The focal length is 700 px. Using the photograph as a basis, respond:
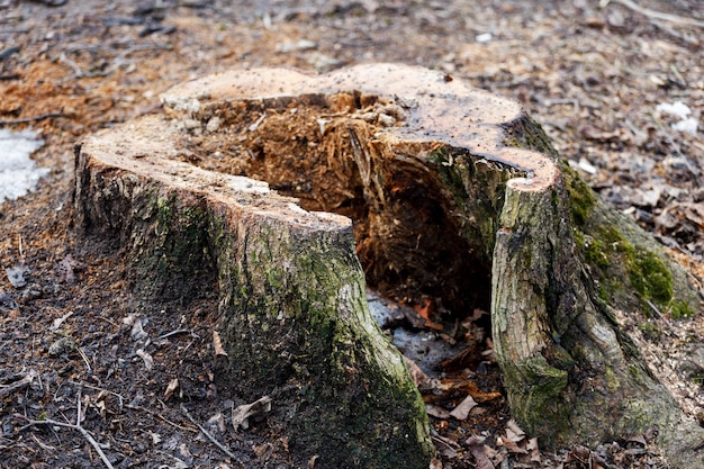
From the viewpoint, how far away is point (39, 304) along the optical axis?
321 cm

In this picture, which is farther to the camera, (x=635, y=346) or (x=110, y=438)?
(x=635, y=346)

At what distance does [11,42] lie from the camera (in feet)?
21.1

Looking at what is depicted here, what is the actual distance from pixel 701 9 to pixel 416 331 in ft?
20.7

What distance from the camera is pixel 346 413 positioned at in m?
2.82

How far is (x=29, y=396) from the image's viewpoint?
109 inches

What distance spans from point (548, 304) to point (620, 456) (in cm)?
75

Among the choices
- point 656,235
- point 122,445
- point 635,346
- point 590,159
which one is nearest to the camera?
point 122,445

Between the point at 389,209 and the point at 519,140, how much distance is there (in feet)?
2.50

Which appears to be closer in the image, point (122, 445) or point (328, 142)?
point (122, 445)

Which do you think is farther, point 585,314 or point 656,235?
point 656,235

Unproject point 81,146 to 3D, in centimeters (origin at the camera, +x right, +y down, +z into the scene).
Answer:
(-132, -43, 342)

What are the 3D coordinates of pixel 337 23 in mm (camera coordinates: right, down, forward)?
(-151, -2269, 7535)

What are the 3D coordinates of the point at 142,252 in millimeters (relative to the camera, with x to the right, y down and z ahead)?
(-944, 81, 3160)

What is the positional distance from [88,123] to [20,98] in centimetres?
66

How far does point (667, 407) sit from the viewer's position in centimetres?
321

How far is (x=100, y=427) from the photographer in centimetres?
273

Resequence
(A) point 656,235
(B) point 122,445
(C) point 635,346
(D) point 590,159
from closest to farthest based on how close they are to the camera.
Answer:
(B) point 122,445 < (C) point 635,346 < (A) point 656,235 < (D) point 590,159

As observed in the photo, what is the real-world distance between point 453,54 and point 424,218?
143 inches

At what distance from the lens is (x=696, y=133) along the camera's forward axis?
5797 mm

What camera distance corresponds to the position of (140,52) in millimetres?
6637

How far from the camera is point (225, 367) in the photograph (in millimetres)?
2941

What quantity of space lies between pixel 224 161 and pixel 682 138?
3948 mm
